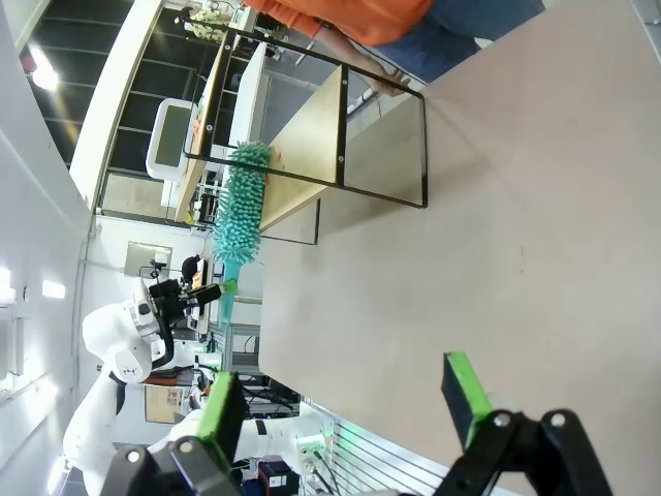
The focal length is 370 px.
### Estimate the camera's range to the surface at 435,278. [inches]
20.6 inches

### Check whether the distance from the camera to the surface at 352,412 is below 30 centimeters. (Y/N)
N

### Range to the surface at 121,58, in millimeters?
4431 millimeters

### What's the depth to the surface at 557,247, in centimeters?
35.2 centimeters

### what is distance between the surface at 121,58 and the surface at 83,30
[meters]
0.865 meters

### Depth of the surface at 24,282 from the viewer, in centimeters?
265.3 centimeters

